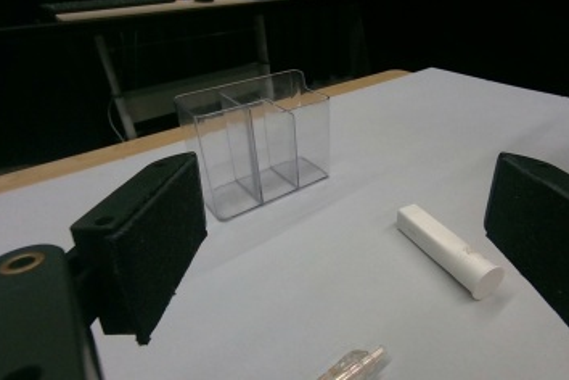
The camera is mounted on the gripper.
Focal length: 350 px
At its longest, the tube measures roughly 9 cm.
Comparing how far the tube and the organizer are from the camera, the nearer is the tube.
